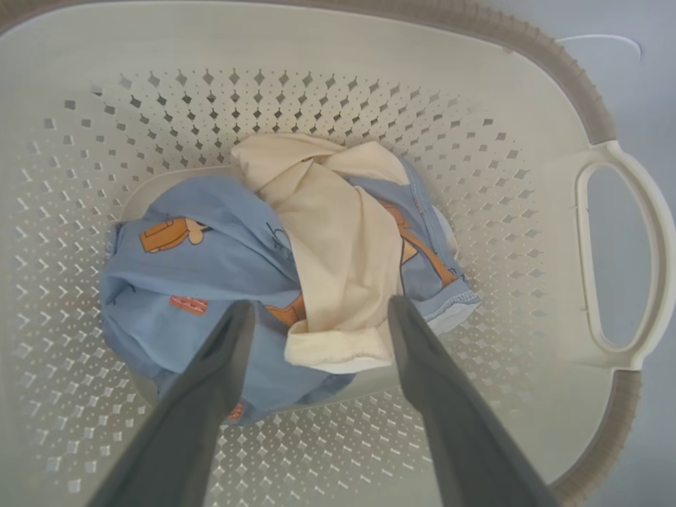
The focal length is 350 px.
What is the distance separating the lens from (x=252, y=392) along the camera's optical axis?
174 mm

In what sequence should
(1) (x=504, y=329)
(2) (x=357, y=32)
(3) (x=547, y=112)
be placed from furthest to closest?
(1) (x=504, y=329), (3) (x=547, y=112), (2) (x=357, y=32)

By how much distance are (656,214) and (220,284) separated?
0.196 meters

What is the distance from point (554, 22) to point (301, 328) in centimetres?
19.3

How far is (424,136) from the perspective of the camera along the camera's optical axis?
21.9 cm

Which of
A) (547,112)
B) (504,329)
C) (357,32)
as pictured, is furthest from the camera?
(504,329)

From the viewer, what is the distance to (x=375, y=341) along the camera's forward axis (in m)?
0.164

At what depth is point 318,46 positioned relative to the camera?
0.487ft

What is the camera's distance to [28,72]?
11.0cm

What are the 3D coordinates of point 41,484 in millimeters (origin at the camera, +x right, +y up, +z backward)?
(-107, -84, -119)

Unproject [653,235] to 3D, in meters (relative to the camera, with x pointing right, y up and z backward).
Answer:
(0.141, 0.008, -0.155)

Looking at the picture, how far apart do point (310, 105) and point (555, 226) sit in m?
0.148

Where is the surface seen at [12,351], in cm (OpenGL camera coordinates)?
(-11.8, -3.6, -12.0)

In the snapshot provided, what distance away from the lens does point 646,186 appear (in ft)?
0.506

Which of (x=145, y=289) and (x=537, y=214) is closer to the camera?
(x=145, y=289)

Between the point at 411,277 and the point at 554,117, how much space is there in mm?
111

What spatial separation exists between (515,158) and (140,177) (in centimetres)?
21.0

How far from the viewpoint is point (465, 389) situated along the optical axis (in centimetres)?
6.9

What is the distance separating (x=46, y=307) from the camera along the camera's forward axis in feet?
0.451

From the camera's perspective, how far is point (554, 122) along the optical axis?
0.573 ft

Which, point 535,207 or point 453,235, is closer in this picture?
point 535,207

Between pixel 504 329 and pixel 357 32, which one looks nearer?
pixel 357 32

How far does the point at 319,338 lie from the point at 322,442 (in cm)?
7.9
